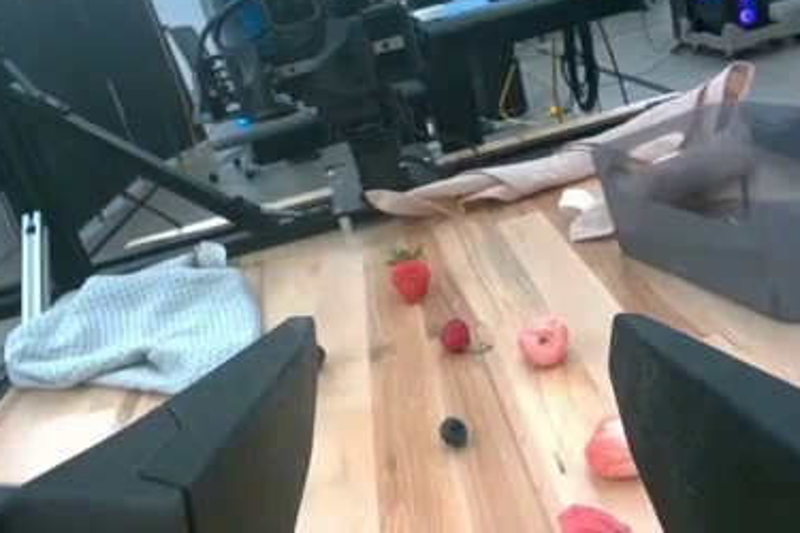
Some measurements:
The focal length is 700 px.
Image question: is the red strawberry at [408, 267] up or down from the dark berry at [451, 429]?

Up.

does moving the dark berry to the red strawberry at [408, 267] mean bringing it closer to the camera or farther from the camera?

Farther.

